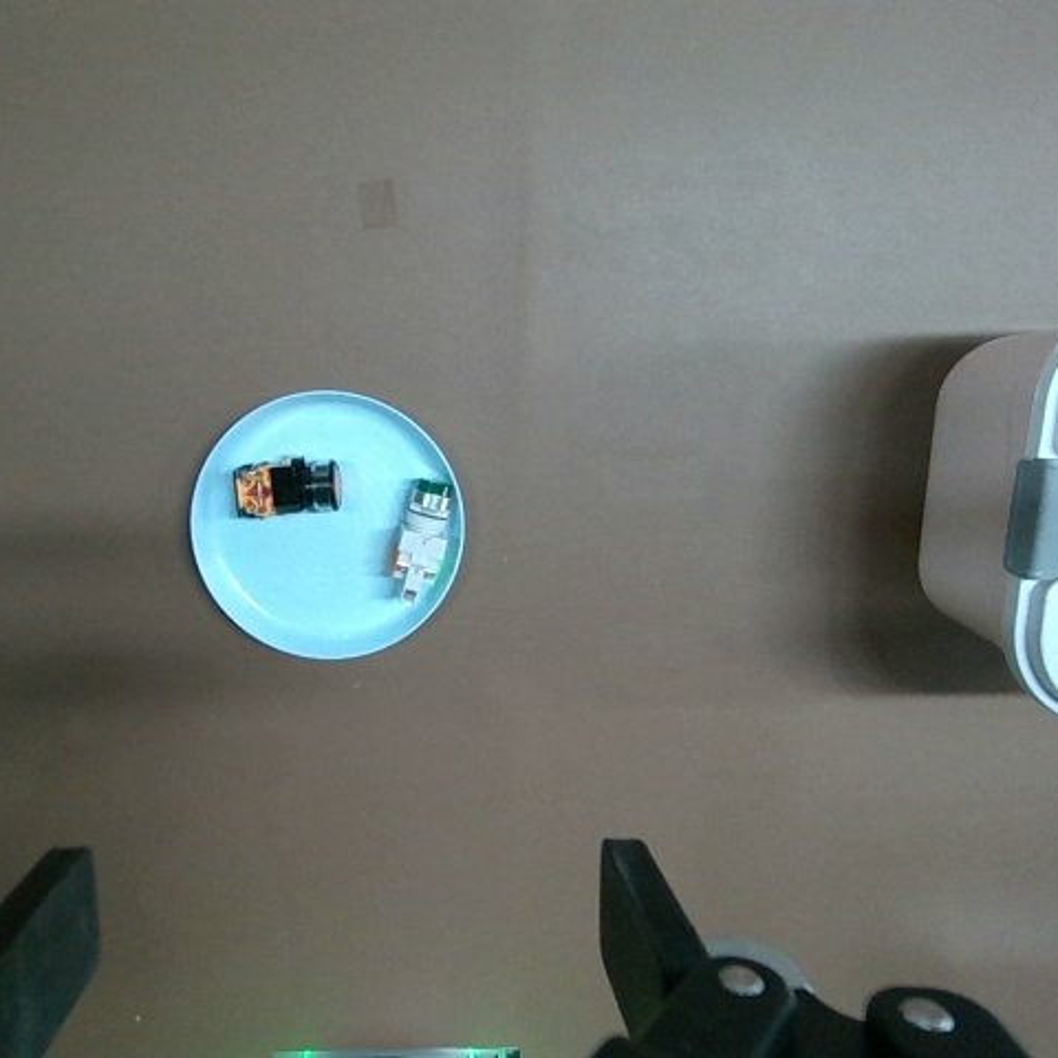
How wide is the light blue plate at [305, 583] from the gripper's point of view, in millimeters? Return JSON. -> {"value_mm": 184}
